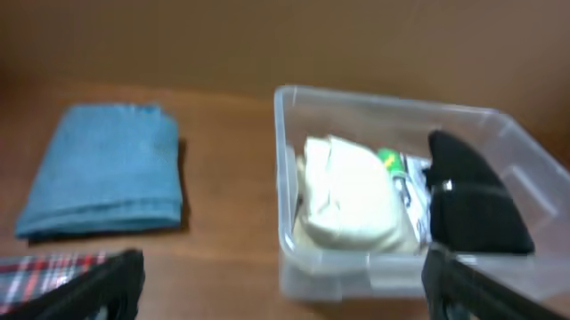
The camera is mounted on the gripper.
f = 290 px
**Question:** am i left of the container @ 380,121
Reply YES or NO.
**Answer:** YES

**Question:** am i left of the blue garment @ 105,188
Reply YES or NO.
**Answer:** NO

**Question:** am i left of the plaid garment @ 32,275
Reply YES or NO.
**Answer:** NO

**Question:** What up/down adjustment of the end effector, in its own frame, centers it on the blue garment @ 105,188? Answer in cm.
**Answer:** 11.6 centimetres down

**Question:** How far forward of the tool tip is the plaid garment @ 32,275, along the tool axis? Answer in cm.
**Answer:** 12.1 centimetres

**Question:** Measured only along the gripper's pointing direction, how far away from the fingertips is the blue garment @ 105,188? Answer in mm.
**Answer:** 236 millimetres

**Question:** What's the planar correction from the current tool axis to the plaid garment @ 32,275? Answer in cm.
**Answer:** 23.7 centimetres to the left and 14.1 centimetres down

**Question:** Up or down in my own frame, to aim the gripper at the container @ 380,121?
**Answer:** down

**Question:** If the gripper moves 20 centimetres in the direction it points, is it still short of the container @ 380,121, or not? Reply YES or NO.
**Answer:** YES

